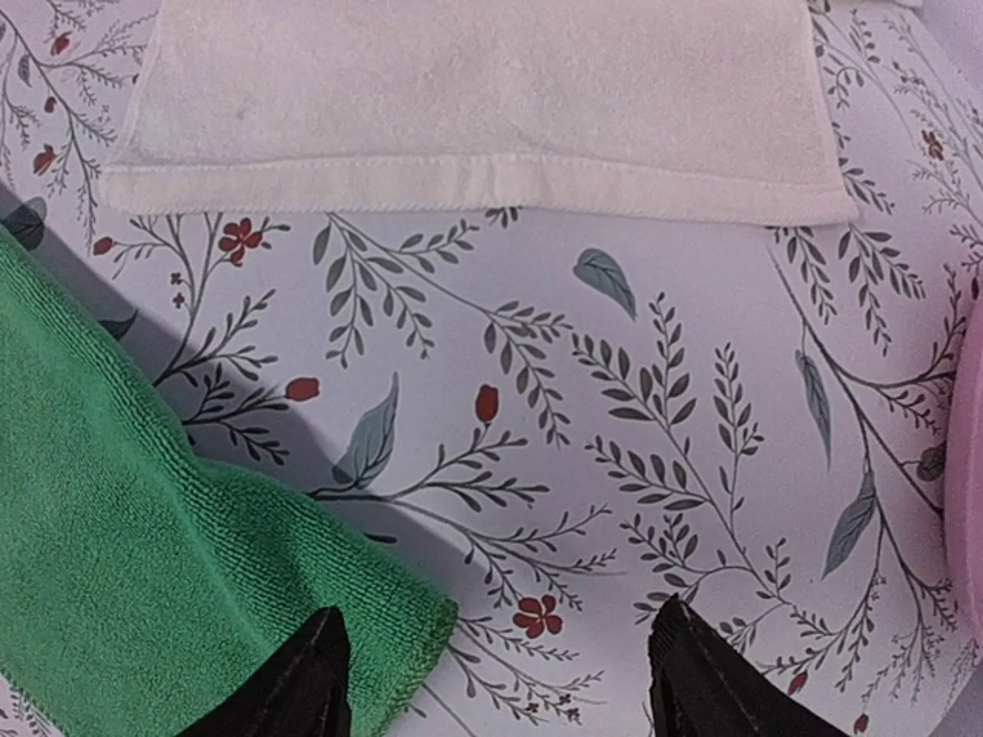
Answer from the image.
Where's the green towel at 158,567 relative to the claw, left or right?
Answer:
left
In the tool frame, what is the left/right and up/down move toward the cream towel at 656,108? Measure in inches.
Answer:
right: 2.0, up: 3.9
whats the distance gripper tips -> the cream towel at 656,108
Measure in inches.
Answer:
5.9
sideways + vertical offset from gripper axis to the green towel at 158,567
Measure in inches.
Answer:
left: 4.0, down: 0.8
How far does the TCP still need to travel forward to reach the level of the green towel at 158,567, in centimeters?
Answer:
2.6
